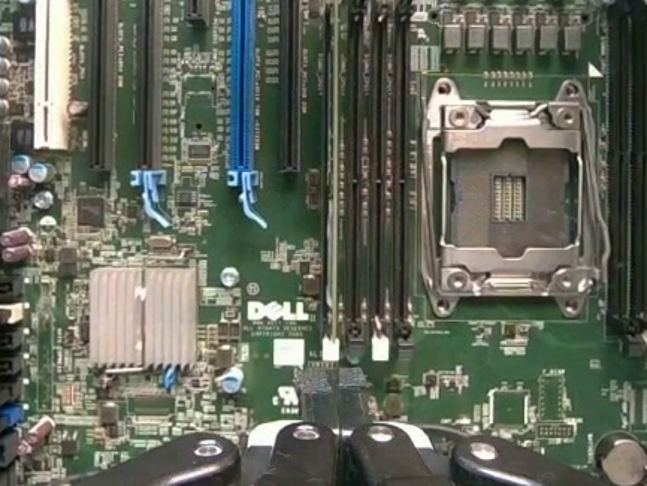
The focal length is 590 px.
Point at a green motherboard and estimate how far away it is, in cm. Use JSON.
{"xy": [272, 319], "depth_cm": 25.7}
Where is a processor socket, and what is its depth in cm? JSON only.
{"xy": [511, 193], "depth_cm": 25.5}
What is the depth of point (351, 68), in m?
0.257
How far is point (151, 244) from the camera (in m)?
0.257
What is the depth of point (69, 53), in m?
0.257
